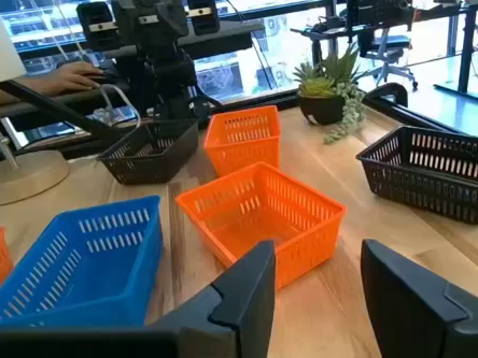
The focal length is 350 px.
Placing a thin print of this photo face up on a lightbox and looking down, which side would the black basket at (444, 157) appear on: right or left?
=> right
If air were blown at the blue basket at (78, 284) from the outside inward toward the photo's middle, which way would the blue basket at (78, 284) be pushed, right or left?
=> right
